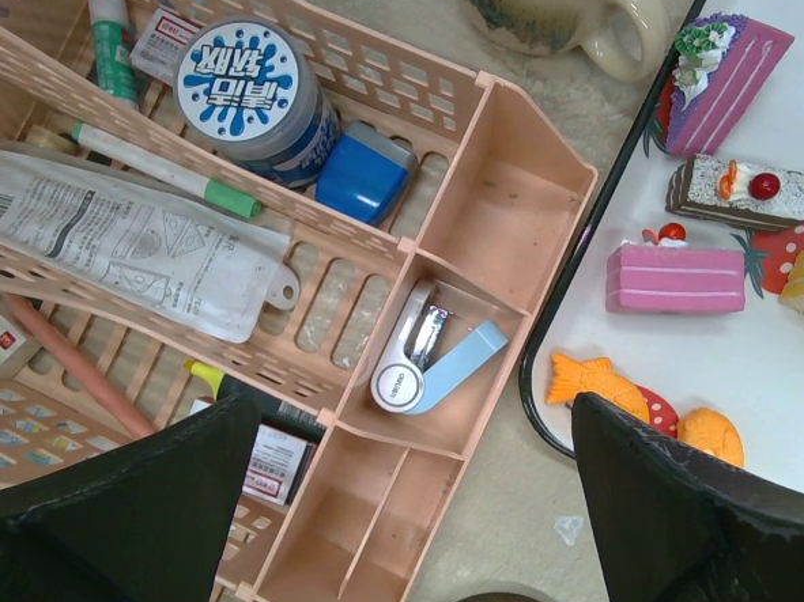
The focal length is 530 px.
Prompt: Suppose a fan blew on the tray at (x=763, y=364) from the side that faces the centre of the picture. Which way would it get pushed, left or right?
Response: Right.

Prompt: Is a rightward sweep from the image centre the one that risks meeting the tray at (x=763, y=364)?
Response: Yes.

